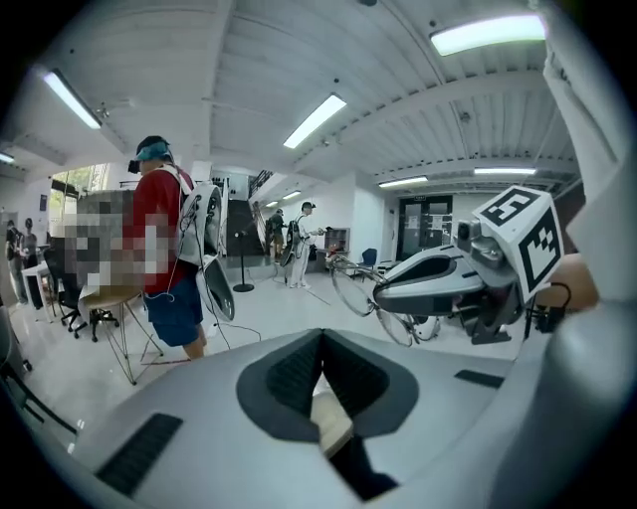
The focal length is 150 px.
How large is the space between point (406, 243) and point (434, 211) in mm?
1403

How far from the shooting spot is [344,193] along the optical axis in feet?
12.194

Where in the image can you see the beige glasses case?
(329, 422)

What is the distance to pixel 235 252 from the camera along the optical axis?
186.36 inches

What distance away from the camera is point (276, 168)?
10.456 ft

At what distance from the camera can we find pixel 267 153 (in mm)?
2841

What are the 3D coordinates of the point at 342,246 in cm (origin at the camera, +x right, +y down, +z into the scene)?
(67.3, -21.9, 380.3)

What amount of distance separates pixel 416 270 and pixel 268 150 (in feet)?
11.748

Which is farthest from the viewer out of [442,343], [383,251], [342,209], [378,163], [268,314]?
[383,251]

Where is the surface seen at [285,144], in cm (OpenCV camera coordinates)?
(-47.7, -167.1, 194.5)

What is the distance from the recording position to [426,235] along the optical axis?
164.81 inches

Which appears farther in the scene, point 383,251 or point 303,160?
point 383,251

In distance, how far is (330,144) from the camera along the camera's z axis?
2.247 meters

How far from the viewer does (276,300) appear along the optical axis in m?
2.343

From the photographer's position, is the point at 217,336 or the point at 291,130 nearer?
the point at 217,336

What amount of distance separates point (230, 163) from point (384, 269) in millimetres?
4667

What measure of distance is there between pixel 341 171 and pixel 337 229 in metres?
1.568

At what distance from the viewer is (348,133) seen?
1958mm
